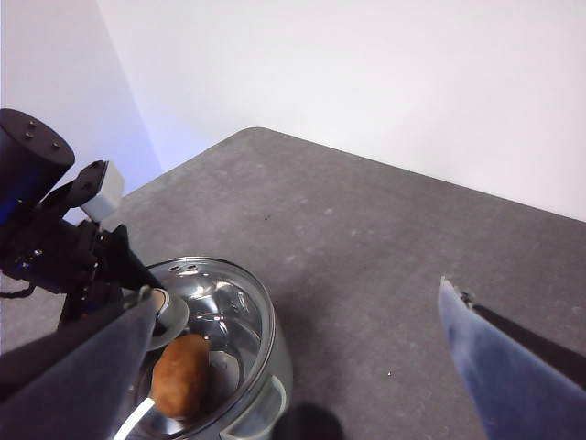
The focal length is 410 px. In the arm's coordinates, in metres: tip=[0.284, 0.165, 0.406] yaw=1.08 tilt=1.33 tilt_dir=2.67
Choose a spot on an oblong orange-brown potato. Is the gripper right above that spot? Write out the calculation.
Oblong orange-brown potato: at (179, 376)
Where the gripper would land: below the picture
Error right in the picture ≈ -0.145 m
Error up in the picture ≈ 0.170 m
Picture right, in the arm's axes = (cos(yaw), sin(yaw)) = (cos(1.08), sin(1.08)) = (0.471, 0.882)
Picture up, in the arm's axes = (-sin(yaw), cos(yaw)) = (-0.882, 0.471)
Move = error right × picture right + error up × picture up = -0.145 × (0.471, 0.882) + 0.170 × (-0.882, 0.471) = (-0.218, -0.048) m
Goal = tip + move = (0.284, 0.165) + (-0.218, -0.048) = (0.066, 0.117) m
Length of the move = √((-0.218)² + (-0.048)²) = 0.223 m
Lined up (within 0.02 m)? 0.223 ≥ 0.02, so no
